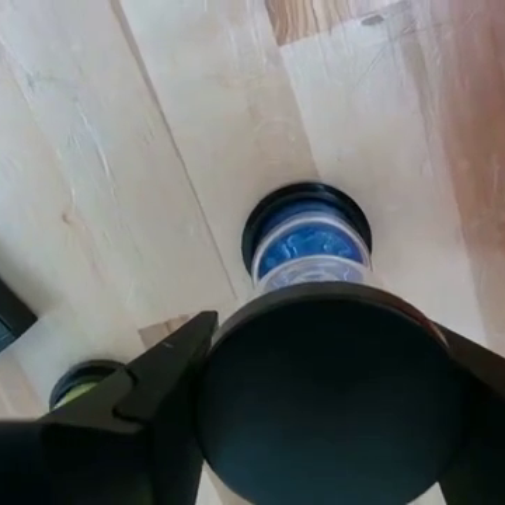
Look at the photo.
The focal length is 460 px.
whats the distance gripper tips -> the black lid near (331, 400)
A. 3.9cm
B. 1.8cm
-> A
